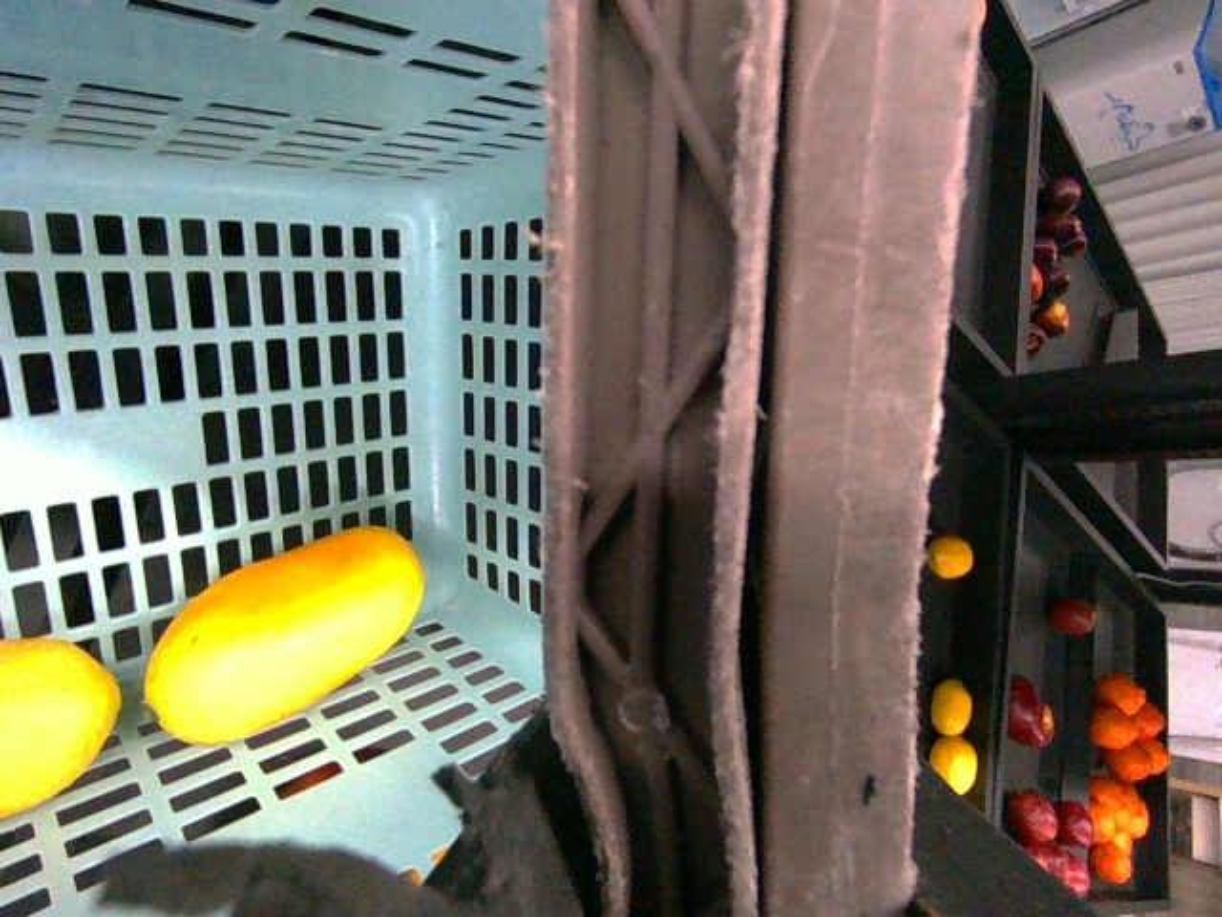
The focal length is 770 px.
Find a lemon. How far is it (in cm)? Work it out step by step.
Position in the image: (42, 719)
Edges: (61, 640), (61, 791)
Apparent span = 791 - 640 = 151 px
Physical span ≈ 5.0 cm
Distance = focal length × physical span / apparent span = 770 × 5.0 / 151 = 25.5 cm
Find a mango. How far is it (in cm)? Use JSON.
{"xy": [287, 629], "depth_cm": 28.3}
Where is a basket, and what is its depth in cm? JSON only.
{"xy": [230, 115], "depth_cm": 22.1}
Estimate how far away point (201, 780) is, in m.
0.265
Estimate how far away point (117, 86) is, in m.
0.188
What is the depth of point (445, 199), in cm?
32.1
